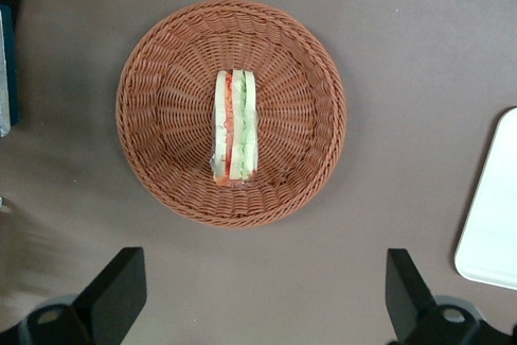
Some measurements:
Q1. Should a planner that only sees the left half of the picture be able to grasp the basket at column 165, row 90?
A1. Yes

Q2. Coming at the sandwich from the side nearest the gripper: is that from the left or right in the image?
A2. Right

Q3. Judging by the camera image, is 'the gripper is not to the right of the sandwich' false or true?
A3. False

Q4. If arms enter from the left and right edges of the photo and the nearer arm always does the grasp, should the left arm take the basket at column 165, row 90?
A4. Yes

